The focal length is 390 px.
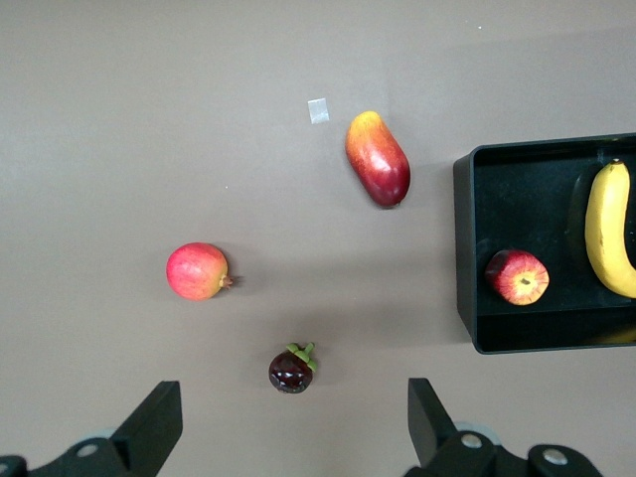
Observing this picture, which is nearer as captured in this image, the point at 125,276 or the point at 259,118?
the point at 259,118

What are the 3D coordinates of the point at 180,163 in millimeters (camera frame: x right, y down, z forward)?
(-195, -110, 531)

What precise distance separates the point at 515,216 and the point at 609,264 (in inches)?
4.96

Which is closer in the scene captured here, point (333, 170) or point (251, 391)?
point (333, 170)

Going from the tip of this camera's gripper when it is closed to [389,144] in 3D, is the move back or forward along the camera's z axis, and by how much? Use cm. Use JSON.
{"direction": "forward", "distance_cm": 30.2}

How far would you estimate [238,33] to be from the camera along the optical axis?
0.50 m

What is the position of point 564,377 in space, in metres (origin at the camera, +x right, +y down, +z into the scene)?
(0.354, 0.195, 0.554)

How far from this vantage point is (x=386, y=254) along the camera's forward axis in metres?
0.54

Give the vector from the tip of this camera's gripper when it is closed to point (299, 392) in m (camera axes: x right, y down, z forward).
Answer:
(-0.019, 0.144, 0.366)

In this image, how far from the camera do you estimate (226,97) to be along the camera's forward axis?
51.4cm

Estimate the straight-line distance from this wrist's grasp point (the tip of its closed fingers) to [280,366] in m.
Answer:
0.38

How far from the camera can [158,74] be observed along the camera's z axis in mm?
514

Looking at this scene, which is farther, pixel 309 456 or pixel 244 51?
pixel 309 456

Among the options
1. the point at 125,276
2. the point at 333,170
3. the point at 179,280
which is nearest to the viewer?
the point at 179,280

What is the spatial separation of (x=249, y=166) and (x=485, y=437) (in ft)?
1.55

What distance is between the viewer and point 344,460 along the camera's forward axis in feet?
1.94

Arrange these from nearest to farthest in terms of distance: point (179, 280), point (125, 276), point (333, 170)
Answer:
point (179, 280) < point (333, 170) < point (125, 276)

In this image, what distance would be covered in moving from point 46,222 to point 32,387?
26.6cm

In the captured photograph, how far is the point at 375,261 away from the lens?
538 mm

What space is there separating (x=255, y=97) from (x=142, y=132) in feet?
0.54

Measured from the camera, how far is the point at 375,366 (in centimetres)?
56.3

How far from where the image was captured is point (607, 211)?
1.565 feet

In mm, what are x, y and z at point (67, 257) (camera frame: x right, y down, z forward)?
(-374, 22, 562)

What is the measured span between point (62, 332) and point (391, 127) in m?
0.57

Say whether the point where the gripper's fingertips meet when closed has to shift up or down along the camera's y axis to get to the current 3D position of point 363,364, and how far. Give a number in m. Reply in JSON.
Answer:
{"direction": "down", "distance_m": 0.116}

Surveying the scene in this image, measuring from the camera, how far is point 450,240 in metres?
0.53

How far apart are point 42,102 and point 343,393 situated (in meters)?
0.59
